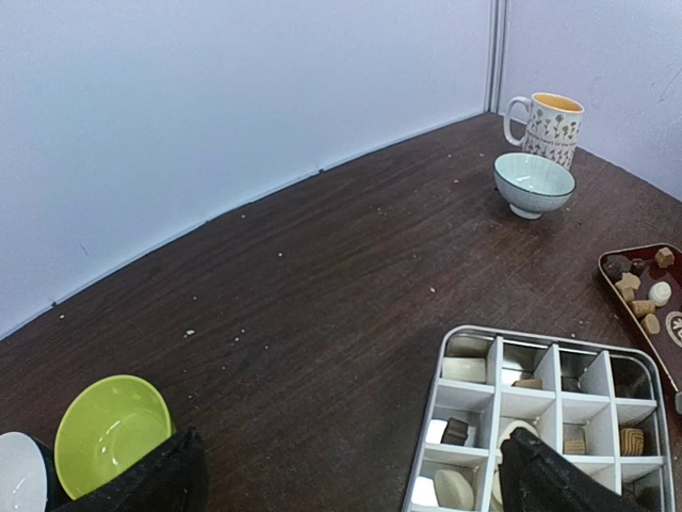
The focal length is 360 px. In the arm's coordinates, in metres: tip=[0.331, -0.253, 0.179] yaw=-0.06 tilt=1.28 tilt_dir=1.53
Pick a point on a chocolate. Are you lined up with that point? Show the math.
Chocolate: pixel (455, 434)
Going straight down, the gripper lands: below the image
Gap right in the image ≈ 0.060 m
Gap up in the image ≈ 0.058 m
Image right, in the arm's axes = (cos(yaw), sin(yaw)) = (cos(-0.06), sin(-0.06)) = (0.998, -0.060)
Image up, in the arm's axes = (-sin(yaw), cos(yaw)) = (0.060, 0.998)
Move = gap right · image right + gap up · image up = 0.060 · (0.998, -0.060) + 0.058 · (0.060, 0.998) = (0.063, 0.054) m
New position = tip + move = (0.331, -0.253) + (0.063, 0.054) = (0.394, -0.199) m
Distance to move = √(0.063² + 0.054²) = 0.083 m
Lined up (within 0.02 m)? 0.083 ≥ 0.02, so no
